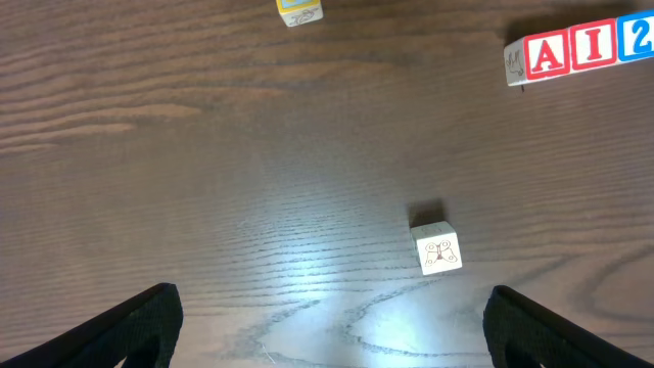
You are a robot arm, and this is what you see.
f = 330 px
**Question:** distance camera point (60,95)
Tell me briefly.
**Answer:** 11.1 inches from the camera.

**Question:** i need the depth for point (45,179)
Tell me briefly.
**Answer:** Maybe 11.6 inches.

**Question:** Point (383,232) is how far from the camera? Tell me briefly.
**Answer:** I'd estimate 11.1 inches.

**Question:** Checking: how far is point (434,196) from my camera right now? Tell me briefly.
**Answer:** Estimated at 10.8 inches.

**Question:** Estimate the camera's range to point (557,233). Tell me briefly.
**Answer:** It's 10.7 inches away.

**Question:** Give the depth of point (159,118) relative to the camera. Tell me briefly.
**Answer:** Around 11.0 inches.

